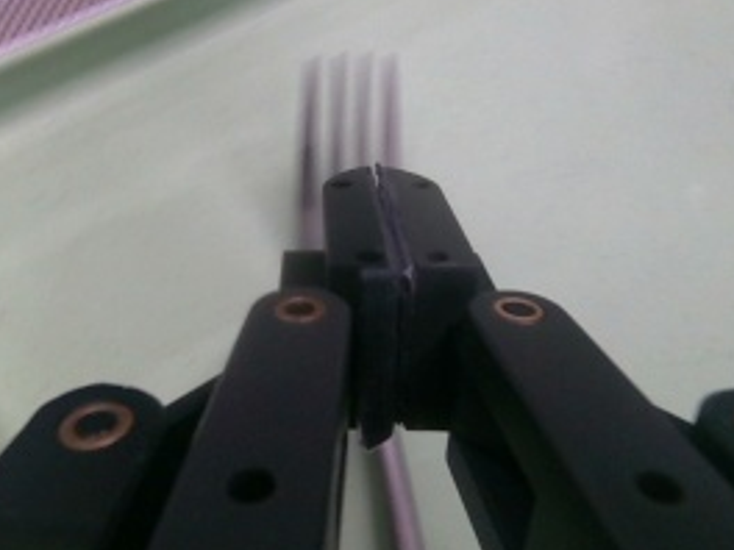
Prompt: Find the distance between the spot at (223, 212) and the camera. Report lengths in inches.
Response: It's 5.2 inches away.

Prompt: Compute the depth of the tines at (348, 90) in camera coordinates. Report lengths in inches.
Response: 5.7 inches.

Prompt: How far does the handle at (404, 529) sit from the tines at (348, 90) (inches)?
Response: roughly 3.9 inches

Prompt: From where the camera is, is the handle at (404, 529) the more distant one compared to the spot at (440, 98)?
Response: No

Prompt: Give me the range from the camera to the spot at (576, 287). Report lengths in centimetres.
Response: Maybe 14.8 centimetres.

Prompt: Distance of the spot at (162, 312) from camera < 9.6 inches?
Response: Yes

